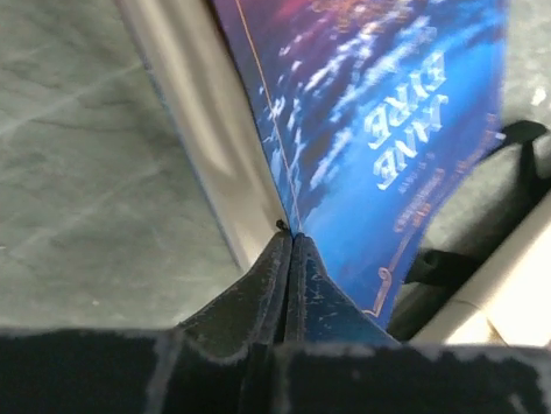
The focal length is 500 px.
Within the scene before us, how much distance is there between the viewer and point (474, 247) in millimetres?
352

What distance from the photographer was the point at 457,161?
22.9cm

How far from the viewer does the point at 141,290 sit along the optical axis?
20.2 centimetres

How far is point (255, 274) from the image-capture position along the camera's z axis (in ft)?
0.36

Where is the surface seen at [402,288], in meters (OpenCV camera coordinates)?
(0.082, 0.052, 0.321)

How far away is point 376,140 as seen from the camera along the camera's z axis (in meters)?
0.19

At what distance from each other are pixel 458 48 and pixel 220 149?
11.1 cm

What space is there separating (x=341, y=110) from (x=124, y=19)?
0.247ft

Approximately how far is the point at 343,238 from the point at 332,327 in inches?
4.18

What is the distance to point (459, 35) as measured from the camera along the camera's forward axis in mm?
205

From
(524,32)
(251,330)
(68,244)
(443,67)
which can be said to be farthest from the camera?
(524,32)

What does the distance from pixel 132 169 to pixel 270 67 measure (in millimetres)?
60

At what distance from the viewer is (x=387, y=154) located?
194 millimetres

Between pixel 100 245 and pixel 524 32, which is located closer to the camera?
pixel 100 245

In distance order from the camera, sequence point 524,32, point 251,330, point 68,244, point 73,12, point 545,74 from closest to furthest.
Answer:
point 251,330, point 73,12, point 68,244, point 524,32, point 545,74

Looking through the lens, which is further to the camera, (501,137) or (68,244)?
(501,137)

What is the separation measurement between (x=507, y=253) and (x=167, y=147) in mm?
222

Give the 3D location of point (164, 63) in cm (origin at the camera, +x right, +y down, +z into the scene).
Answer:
(-3.4, -4.5, 15.8)

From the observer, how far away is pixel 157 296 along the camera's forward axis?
0.21m

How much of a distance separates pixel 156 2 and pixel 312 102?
5.6 cm

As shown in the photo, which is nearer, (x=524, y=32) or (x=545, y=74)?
(x=524, y=32)

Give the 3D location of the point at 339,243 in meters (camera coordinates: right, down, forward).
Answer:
(0.024, 0.013, 0.185)

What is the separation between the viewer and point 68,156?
16.0cm
